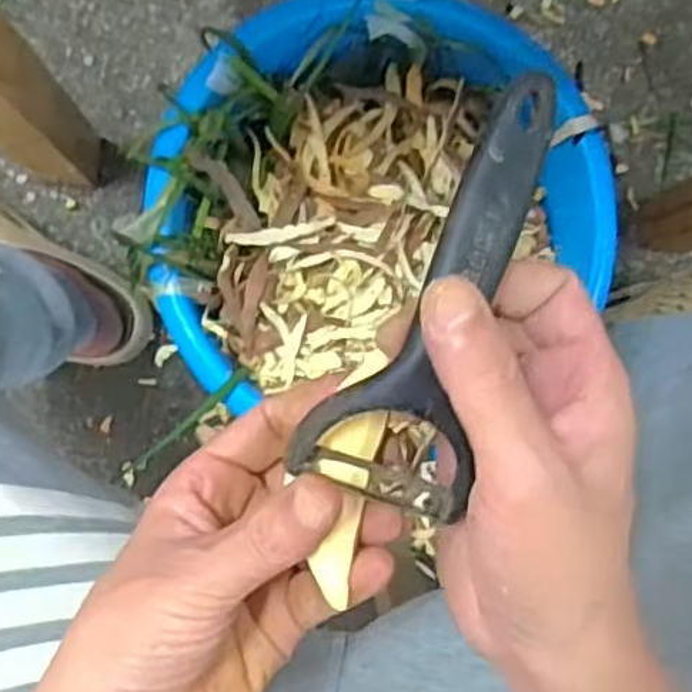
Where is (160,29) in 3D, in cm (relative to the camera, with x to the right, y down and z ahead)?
(-19.8, -34.0, 93.4)

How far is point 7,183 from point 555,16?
24.80 inches

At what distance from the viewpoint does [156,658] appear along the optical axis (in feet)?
0.904

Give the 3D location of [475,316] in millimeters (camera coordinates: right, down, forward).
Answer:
(38, -9, 246)

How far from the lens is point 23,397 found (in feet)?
2.941

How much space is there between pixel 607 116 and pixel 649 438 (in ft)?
1.884

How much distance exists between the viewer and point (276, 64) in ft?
2.155

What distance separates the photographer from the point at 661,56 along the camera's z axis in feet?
3.184

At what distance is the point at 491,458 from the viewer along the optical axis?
238 mm

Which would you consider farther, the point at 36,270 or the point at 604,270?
the point at 36,270

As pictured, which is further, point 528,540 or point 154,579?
point 154,579

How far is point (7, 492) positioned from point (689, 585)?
0.339m

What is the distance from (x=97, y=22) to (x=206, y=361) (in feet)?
1.671

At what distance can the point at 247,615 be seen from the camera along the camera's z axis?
0.312 m

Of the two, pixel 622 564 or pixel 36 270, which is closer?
pixel 622 564

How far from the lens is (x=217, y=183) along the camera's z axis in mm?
647

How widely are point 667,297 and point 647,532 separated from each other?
52.9 centimetres

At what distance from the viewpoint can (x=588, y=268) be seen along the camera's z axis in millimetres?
637

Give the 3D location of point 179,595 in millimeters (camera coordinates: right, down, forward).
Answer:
(-54, 82, 276)

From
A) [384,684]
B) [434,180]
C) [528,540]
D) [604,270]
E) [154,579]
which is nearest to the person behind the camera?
[528,540]

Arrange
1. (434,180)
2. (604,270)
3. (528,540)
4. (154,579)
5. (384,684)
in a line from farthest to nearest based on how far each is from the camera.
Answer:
1. (434,180)
2. (604,270)
3. (384,684)
4. (154,579)
5. (528,540)

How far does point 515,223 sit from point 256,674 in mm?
187

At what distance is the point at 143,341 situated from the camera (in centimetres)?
88.6
